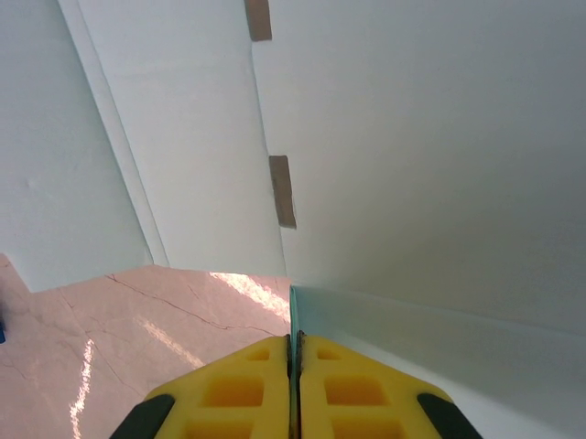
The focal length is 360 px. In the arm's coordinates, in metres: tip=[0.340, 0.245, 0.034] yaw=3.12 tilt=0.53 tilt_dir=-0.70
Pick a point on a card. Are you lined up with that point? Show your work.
Card: pixel (412, 137)
Going straight down, the gripper lands at: (318, 329)
Offset right in the picture ≈ 0.028 m
Offset up in the picture ≈ 0.055 m
Picture right, in the arm's axes = (cos(yaw), sin(yaw)) = (cos(3.12), sin(3.12)) = (-1.000, 0.022)
Picture up, in the arm's axes = (-sin(yaw), cos(yaw)) = (-0.022, -1.000)
Move = offset right × picture right + offset up × picture up = 0.028 × (-1.000, 0.022) + 0.055 × (-0.022, -1.000) = (-0.029, -0.054) m
Goal = tip + move = (0.340, 0.245) + (-0.029, -0.054) = (0.311, 0.191) m
Distance to move = √((-0.029)² + (-0.054)²) = 0.061 m
Lined up (within 0.02 m)? 0.061 ≥ 0.02, so no
